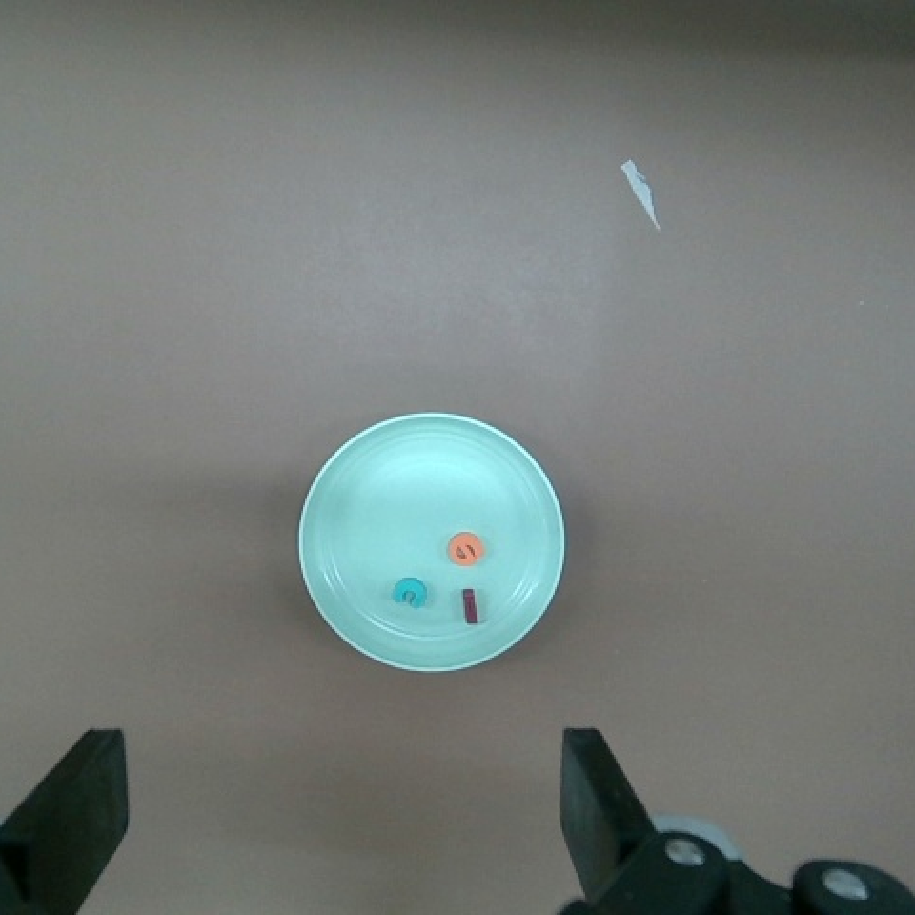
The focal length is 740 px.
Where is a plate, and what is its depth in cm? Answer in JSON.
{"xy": [431, 509], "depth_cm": 56.4}
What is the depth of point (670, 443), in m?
0.556
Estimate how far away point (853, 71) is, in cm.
51.7
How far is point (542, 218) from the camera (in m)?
0.537
